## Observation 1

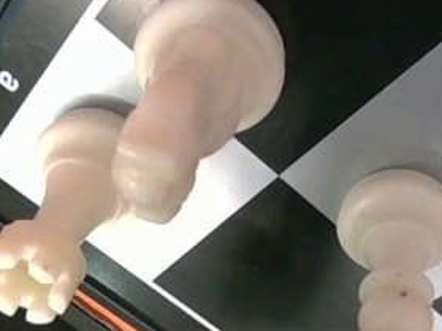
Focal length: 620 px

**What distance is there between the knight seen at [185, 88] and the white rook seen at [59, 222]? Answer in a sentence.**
The real-world distance between the knight seen at [185, 88] and the white rook seen at [59, 222] is approximately 28 millimetres.

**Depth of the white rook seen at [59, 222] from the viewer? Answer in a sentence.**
Seen from the camera, the white rook seen at [59, 222] lies at a depth of 73 millimetres.

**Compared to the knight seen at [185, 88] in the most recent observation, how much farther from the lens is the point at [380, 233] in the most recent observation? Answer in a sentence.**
The point at [380, 233] in the most recent observation is more remote from the camera than the knight seen at [185, 88] in the most recent observation by 22 millimetres.

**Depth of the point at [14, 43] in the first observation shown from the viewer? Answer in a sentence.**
From the lens, the point at [14, 43] in the first observation shown is about 84 millimetres away.

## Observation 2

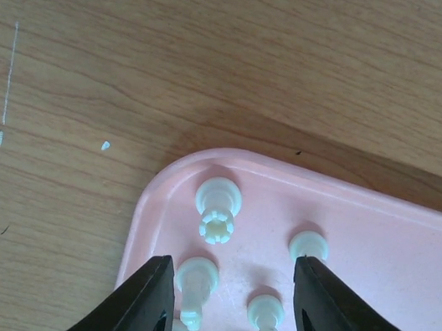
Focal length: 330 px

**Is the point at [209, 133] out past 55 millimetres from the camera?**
yes

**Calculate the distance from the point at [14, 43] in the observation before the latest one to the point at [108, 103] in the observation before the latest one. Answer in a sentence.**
The point at [14, 43] in the observation before the latest one and the point at [108, 103] in the observation before the latest one sit about 14 millimetres from each other.

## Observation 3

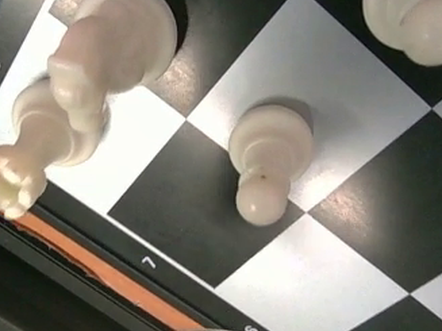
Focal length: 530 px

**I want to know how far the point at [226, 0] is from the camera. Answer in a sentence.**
The camera is separated from the point at [226, 0] by 92 millimetres.

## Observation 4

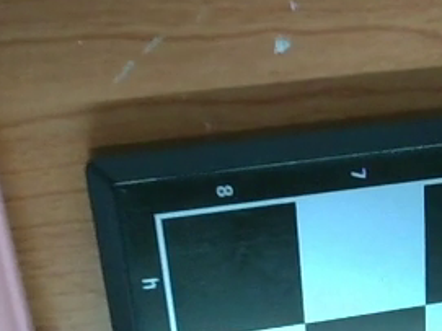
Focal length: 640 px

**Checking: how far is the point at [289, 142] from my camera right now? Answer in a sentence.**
The distance from the camera to the point at [289, 142] is 147 millimetres.

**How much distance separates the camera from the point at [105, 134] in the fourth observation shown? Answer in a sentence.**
The point at [105, 134] in the fourth observation shown appears at a camera distance of 158 millimetres.

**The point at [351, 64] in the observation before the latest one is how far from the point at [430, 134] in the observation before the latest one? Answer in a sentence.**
The distance of the point at [430, 134] in the observation before the latest one from the point at [351, 64] in the observation before the latest one is about 20 millimetres.

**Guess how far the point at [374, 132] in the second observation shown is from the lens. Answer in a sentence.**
In camera coordinates, the point at [374, 132] in the second observation shown has a depth of 124 millimetres.

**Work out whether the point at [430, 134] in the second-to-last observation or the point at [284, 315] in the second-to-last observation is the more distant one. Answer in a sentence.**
For the point at [430, 134] in the second-to-last observation versus the point at [284, 315] in the second-to-last observation, the deeper object is the point at [284, 315] in the second-to-last observation.

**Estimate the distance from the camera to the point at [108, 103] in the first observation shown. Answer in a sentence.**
The depth of the point at [108, 103] in the first observation shown is 86 millimetres.

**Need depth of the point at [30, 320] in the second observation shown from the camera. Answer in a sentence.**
The distance between the lens and the point at [30, 320] in the second observation shown is 151 millimetres.

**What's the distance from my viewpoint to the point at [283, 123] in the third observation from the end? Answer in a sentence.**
Measured from the camera, the point at [283, 123] in the third observation from the end is 124 millimetres away.

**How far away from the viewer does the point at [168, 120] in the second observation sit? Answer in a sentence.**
Seen from the camera, the point at [168, 120] in the second observation lies at a depth of 124 millimetres.

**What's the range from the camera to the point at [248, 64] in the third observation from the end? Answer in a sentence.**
Seen from the camera, the point at [248, 64] in the third observation from the end lies at a depth of 118 millimetres.

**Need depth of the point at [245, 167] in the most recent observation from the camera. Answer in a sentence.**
The camera is separated from the point at [245, 167] in the most recent observation by 146 millimetres.

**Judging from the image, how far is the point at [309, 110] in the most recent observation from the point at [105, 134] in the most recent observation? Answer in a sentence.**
The point at [105, 134] in the most recent observation lies at a distance from the point at [309, 110] in the most recent observation of about 51 millimetres.

